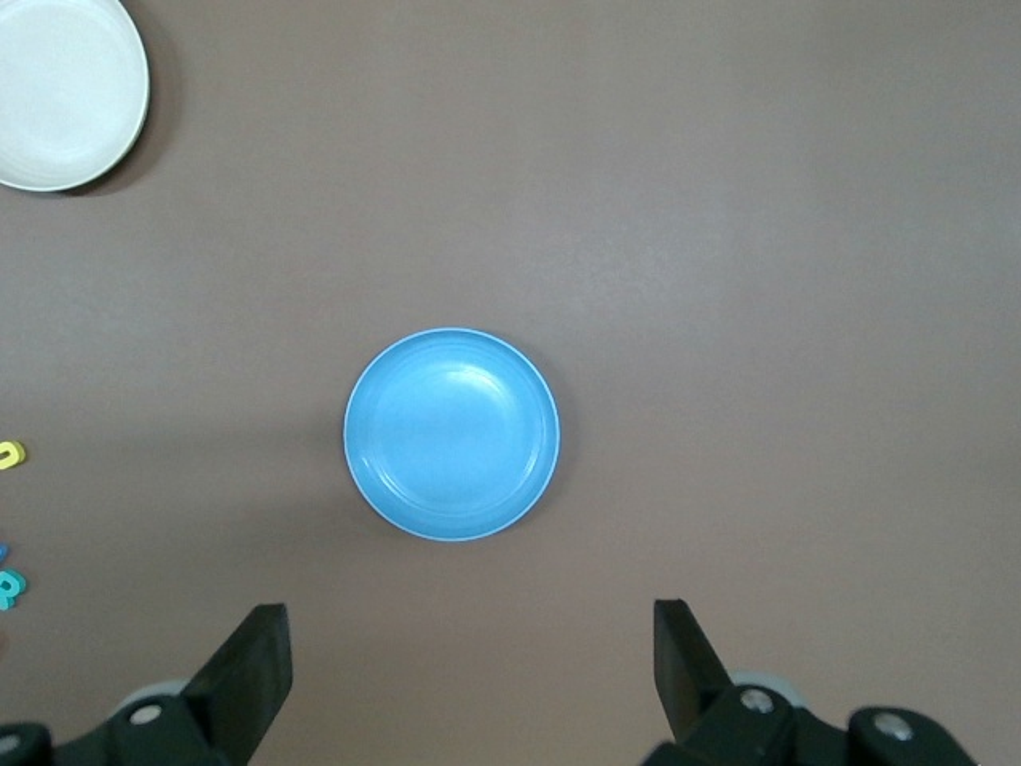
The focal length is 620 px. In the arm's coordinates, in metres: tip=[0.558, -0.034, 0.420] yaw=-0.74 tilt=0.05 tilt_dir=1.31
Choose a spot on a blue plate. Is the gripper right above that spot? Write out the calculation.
Blue plate: at (452, 423)
Going straight down, the gripper lands at: (509, 417)
Offset right in the picture: about -0.053 m
Offset up in the picture: about -0.005 m
Picture right, in the arm's axes = (cos(yaw), sin(yaw)) = (cos(-0.74), sin(-0.74)) = (0.738, -0.674)
Picture up, in the arm's axes = (-sin(yaw), cos(yaw)) = (0.674, 0.738)
Move = offset right * picture right + offset up * picture up = -0.053 * (0.738, -0.674) + (-0.005) * (0.674, 0.738) = (-0.042, 0.032) m
New position = tip + move = (0.558, -0.034) + (-0.042, 0.032) = (0.516, -0.002) m
Length of the move = sqrt((-0.042)^2 + 0.032^2) = 0.053 m
Lined up (within 0.02 m)? 0.053 >= 0.02, so no
